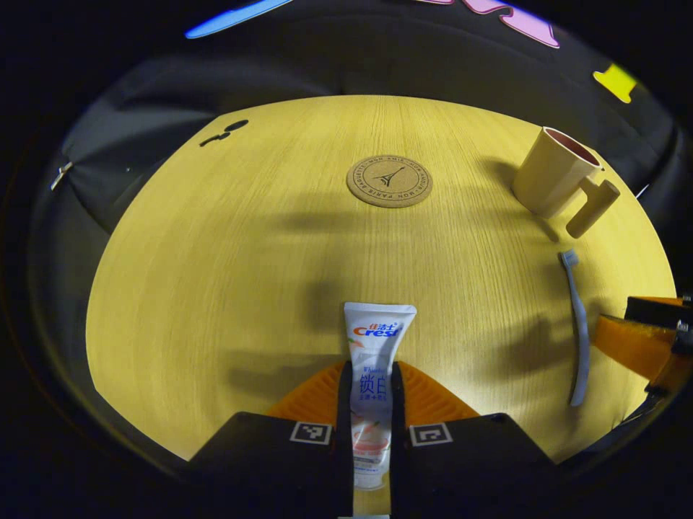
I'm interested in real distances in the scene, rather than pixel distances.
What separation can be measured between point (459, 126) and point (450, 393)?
43.2 cm

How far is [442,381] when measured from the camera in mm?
129

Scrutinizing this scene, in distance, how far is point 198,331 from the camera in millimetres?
156

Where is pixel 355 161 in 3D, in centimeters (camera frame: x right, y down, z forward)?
(0.8, -13.2, 25.1)

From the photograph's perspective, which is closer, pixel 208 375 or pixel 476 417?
pixel 476 417

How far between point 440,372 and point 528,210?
0.744 feet

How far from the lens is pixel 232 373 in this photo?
140mm

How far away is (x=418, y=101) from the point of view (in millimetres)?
370

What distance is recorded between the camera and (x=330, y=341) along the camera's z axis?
15.1cm

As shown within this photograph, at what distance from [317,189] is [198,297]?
16.5 centimetres

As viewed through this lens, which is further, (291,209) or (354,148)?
(354,148)

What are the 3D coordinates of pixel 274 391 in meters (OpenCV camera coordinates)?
(-0.054, 0.103, 0.133)

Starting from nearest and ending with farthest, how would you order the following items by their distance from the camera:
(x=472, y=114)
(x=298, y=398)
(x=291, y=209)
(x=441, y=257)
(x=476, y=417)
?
(x=476, y=417)
(x=298, y=398)
(x=441, y=257)
(x=291, y=209)
(x=472, y=114)

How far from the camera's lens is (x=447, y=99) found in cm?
36.2

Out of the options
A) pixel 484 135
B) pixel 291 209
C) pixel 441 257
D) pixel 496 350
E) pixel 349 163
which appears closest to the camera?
pixel 496 350

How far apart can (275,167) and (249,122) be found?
227 mm

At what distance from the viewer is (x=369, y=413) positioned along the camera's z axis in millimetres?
104

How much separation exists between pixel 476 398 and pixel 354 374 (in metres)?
0.093

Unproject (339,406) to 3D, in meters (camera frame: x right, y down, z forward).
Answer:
(-0.006, 0.077, 0.086)

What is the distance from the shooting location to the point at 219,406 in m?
0.124

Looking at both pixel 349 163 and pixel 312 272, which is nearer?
pixel 312 272

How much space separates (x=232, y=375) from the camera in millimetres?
139

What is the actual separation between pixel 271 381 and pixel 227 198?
0.707 feet
